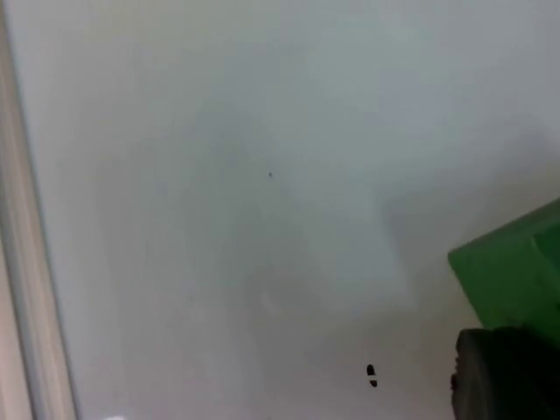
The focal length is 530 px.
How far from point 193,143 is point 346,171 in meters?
0.044

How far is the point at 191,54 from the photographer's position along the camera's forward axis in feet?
0.518

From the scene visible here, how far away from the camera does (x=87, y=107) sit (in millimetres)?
155

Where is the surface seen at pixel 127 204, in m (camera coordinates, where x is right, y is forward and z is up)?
(-0.044, 0.150, 0.004)

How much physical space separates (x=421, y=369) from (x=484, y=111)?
76mm

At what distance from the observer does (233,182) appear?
0.499 ft

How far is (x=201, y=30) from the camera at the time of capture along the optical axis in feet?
0.522

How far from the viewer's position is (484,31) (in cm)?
16.1

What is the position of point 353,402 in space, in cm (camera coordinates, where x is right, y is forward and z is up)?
(1.9, 14.4, -4.9)

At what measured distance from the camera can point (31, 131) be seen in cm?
15.3

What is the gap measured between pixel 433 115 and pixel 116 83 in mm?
92

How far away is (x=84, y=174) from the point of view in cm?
15.1

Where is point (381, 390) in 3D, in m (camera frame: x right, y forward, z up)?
(0.026, 0.144, -0.046)

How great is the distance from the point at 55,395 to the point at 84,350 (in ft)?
0.044

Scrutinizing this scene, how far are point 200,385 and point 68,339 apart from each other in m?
0.037

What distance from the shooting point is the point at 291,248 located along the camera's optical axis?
0.150 meters

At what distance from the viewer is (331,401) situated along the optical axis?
144 mm
